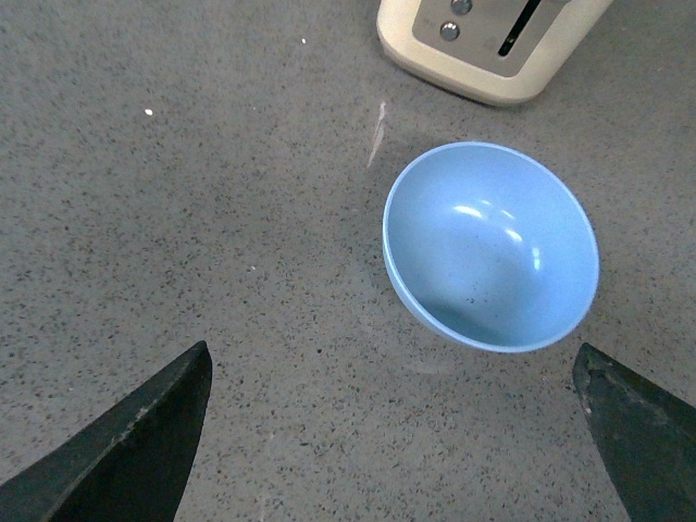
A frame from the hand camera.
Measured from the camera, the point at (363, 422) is 258 mm away.
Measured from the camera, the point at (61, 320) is 254 mm away.
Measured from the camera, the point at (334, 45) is 367 mm away.
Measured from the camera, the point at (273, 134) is 324 mm away.
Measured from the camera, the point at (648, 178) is 364 mm away.
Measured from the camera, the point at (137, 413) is 74 mm away.
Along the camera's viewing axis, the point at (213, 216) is 292 mm out.
